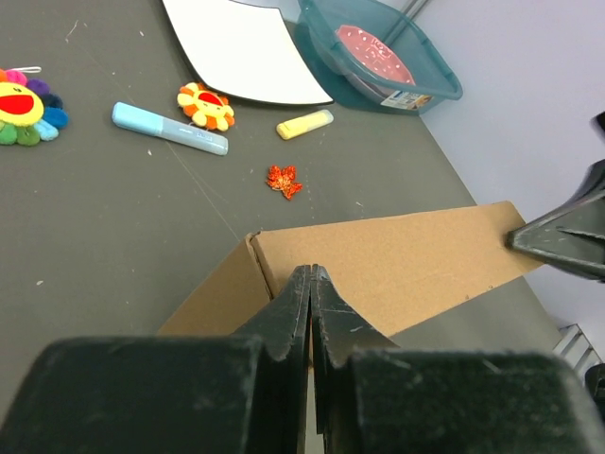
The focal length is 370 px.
Operator: How far is it from the spot at pixel column 233, row 206 over to the spot at pixel column 65, row 80 (centimetres)? Answer in JSON.
Robot: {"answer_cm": 20.3}
Operator: Depth reading at the spot at pixel column 203, row 76 (centimetres)? Answer in JSON.
Robot: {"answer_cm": 44.0}
Operator: Where along the depth axis is the spot at pixel column 203, row 318, counting from the camera (centimetres)? Answer in JSON.
Robot: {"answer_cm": 19.2}
Operator: how far away is the spot at pixel column 233, row 206 from the camera in this shot
(in centimetres) Answer in JSON.
Robot: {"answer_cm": 39.3}
Operator: What's the camera's distance to the spot at pixel column 445, row 53 (centimetres)? Answer in JSON.
Robot: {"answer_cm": 78.7}
Operator: Which is further off, the spot at pixel column 65, row 80 or the spot at pixel column 153, row 275? Answer in JSON.
Robot: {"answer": "spot at pixel column 65, row 80"}
